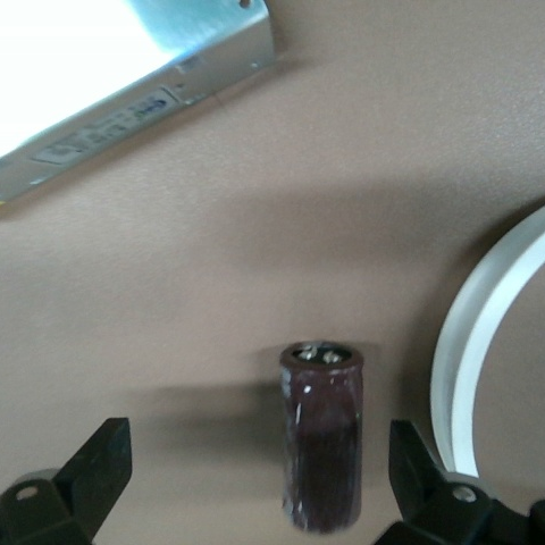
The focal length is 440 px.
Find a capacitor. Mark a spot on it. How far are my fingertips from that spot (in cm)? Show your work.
Where the fingertips would meet: pixel (259, 443), depth ≈ 16.4 cm
Capacitor: pixel (321, 437), depth ≈ 14.9 cm
Forward = object depth − fingertip depth = 14.9 − 16.4 = -1.5 cm
Right of the fingertips ≈ 2.2 cm
Down from the fingertips ≈ -0.8 cm
Distance = √(forward² + right² + down²) = √((-1.5)² + 2.2² + (-0.8)²) = 2.8 cm
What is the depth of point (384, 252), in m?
0.16
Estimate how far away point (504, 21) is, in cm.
15.0
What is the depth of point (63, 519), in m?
0.09
